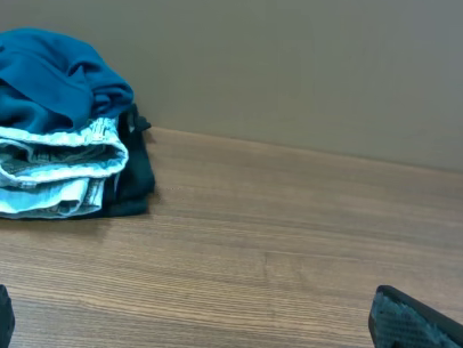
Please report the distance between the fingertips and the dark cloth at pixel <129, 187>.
0.328 meters

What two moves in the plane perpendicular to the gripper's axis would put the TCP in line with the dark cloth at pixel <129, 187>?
left: 0.073 meters, down: 0.125 meters

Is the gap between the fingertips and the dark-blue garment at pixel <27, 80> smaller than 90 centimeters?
yep

